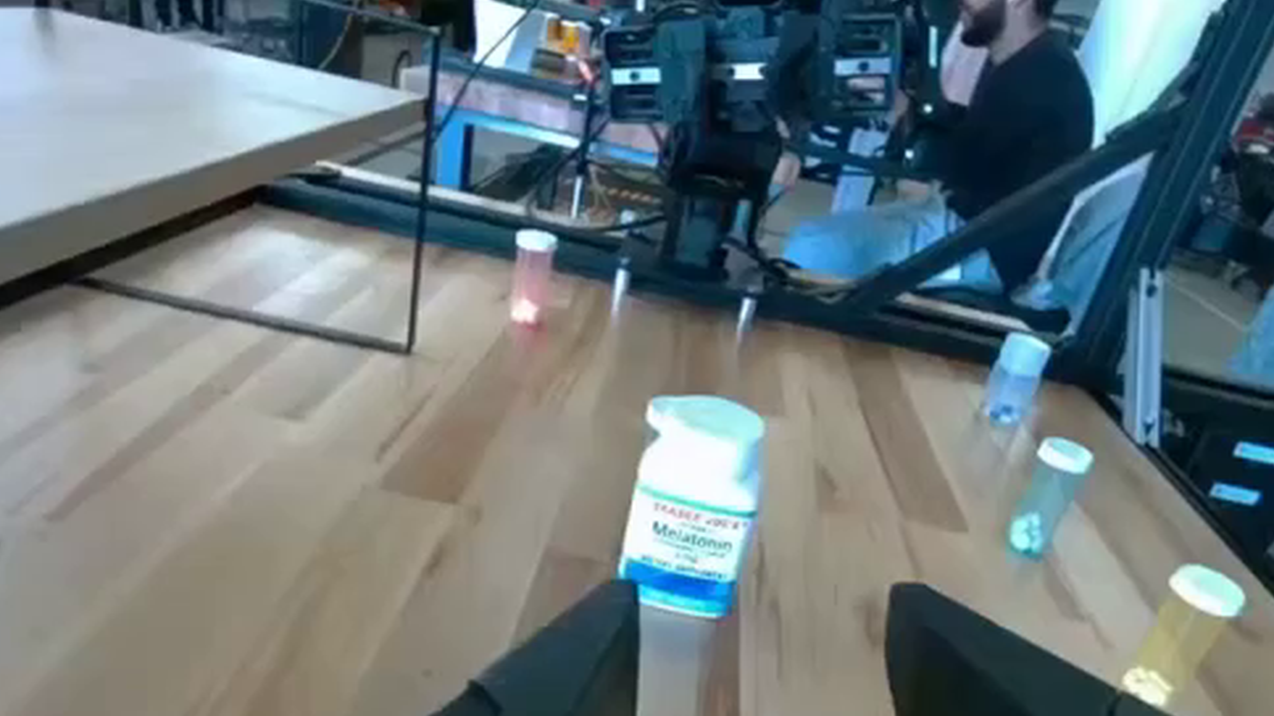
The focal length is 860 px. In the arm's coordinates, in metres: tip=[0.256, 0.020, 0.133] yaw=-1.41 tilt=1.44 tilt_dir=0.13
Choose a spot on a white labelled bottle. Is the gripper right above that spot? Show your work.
White labelled bottle: at (693, 509)
Going straight down, the gripper lands: below the picture
Error right in the picture ≈ 0.007 m
Error up in the picture ≈ 0.198 m
Picture right, in the arm's axes = (cos(yaw), sin(yaw)) = (cos(-1.41), sin(-1.41)) = (0.160, -0.987)
Picture up, in the arm's axes = (-sin(yaw), cos(yaw)) = (0.987, 0.160)
Move = error right * picture right + error up * picture up = 0.007 * (0.160, -0.987) + 0.198 * (0.987, 0.160) = (0.197, 0.025) m
New position = tip + move = (0.256, 0.020) + (0.197, 0.025) = (0.453, 0.045) m
Distance to move = sqrt(0.197^2 + 0.025^2) = 0.199 m
Lined up (within 0.02 m)? 0.199 >= 0.02, so no
